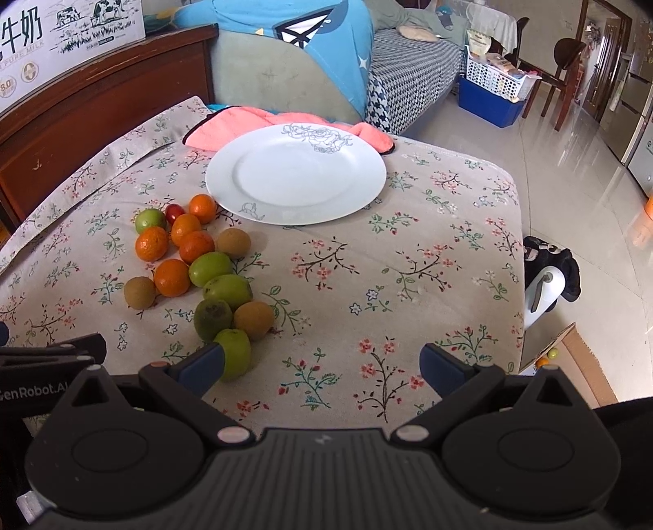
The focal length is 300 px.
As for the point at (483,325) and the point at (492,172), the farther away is the point at (492,172).
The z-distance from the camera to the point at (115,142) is 14.1 in.
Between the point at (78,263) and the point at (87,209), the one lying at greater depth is the point at (87,209).
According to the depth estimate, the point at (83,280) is 9.4 in from the camera.
